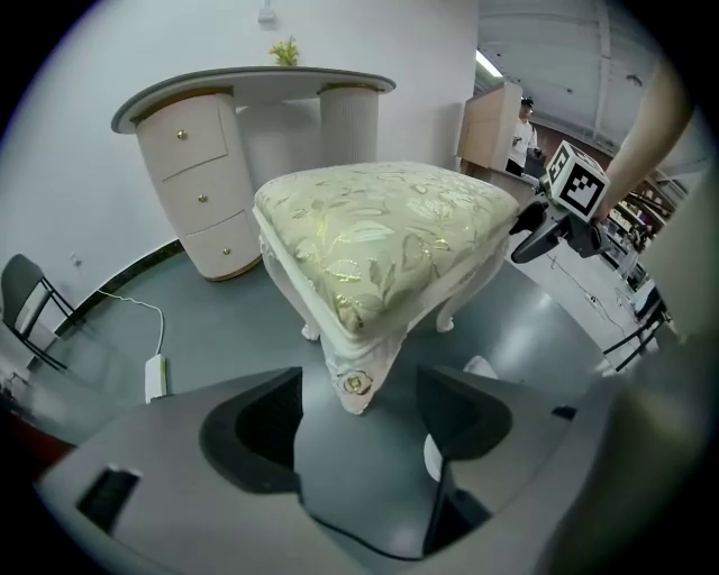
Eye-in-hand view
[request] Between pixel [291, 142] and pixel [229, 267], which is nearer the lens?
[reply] pixel [229, 267]
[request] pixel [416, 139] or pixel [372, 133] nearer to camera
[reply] pixel [372, 133]
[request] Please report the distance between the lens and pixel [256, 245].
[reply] around 678 mm
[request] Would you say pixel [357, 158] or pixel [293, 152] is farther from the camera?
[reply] pixel [293, 152]
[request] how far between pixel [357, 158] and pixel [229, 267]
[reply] around 771 mm
